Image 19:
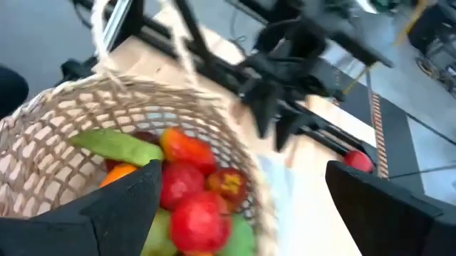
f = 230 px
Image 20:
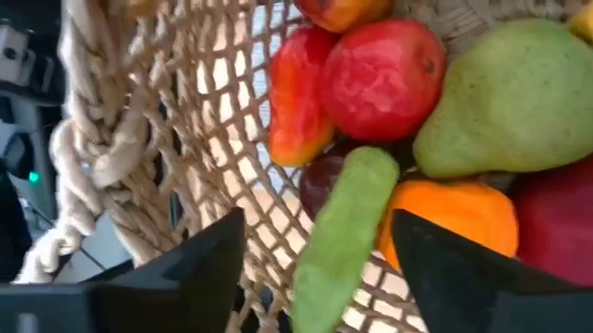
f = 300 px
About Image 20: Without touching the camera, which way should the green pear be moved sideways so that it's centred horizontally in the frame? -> left
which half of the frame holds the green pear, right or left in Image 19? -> left
